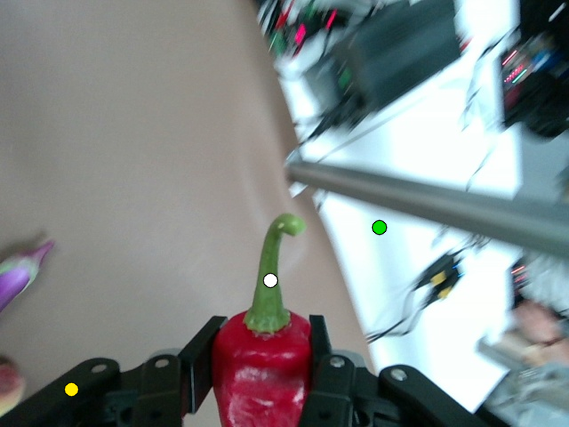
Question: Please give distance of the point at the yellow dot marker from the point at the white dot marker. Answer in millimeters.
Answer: 71 mm.

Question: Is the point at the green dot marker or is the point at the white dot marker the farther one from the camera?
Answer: The point at the green dot marker.

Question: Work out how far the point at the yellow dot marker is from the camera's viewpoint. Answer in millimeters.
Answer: 101 mm.

